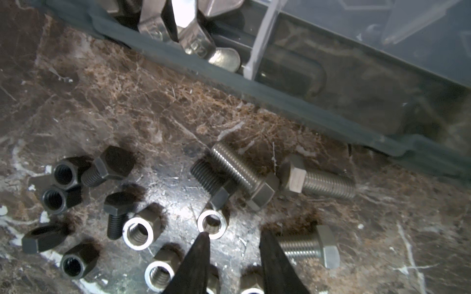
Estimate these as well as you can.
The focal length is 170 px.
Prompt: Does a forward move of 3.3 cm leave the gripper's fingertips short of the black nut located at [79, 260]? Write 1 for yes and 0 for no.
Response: 0

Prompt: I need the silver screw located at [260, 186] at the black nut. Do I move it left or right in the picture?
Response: left

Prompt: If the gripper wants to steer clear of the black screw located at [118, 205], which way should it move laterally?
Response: right

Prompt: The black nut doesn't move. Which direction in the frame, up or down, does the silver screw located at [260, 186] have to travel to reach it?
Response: down

